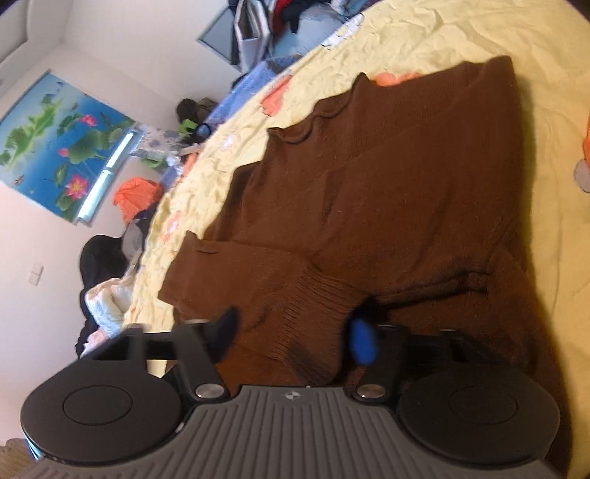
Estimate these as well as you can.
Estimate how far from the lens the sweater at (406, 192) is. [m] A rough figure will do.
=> 0.16m
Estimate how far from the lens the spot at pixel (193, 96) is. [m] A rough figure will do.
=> 2.59m
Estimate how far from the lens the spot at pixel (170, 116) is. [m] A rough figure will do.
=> 2.61m
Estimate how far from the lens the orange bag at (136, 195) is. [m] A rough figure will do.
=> 1.45m
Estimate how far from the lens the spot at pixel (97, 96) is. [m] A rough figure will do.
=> 2.01m
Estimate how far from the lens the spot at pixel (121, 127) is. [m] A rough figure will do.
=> 2.19m
